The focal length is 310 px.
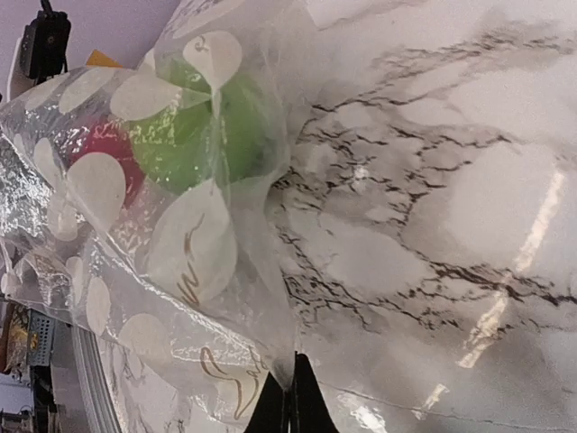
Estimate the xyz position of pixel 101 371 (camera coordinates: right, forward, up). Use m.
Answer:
(-0.227, 0.313, -0.199)

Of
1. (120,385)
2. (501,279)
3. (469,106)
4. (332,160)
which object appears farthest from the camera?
(120,385)

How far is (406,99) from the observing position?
120 millimetres

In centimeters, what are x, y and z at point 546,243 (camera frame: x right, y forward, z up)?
(8.2, 7.1, -0.9)

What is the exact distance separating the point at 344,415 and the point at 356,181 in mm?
96

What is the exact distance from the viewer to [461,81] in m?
0.103

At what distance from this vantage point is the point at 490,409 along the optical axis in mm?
68

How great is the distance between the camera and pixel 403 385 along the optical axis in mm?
91

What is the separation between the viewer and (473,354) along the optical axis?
78 millimetres

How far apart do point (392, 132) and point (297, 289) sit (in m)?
0.080

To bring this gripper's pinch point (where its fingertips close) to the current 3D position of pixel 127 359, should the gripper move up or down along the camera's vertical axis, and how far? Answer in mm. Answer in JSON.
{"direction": "down", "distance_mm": 90}

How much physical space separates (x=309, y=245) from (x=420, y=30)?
11.7 cm

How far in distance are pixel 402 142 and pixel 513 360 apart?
0.091 metres

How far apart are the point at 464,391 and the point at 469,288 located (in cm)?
3.4

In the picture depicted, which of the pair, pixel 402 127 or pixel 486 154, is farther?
pixel 402 127

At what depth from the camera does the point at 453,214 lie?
0.317 ft

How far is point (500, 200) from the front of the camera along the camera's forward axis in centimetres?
8.5

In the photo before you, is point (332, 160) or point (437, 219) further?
point (332, 160)

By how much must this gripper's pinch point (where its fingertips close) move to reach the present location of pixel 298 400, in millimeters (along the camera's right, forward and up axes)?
(3, -25, 5)

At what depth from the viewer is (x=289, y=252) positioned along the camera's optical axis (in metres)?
0.146

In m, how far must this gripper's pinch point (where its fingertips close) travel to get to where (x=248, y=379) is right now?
0.034

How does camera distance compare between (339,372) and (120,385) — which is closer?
(339,372)

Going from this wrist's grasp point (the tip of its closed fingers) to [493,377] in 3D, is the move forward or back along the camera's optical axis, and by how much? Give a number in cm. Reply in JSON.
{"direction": "back", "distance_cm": 2.2}

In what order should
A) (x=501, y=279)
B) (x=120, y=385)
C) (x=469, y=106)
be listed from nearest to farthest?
(x=501, y=279) < (x=469, y=106) < (x=120, y=385)

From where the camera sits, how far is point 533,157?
0.079 metres

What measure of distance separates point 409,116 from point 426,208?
0.134 ft

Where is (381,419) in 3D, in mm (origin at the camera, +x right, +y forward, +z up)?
(37, 92, -74)
